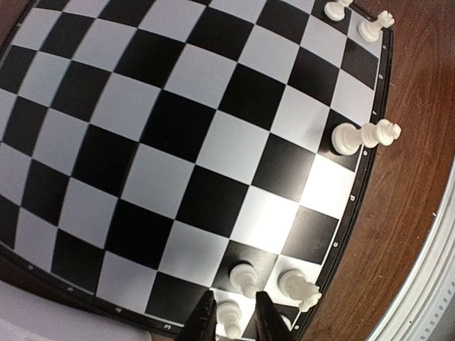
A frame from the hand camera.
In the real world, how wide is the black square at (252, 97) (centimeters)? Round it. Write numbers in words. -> Three centimetres
